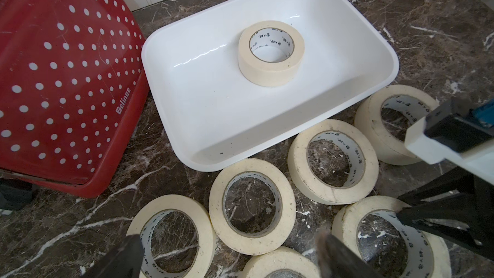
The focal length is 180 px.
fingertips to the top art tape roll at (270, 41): right 0.082 m, up 0.086 m and forward 0.345 m
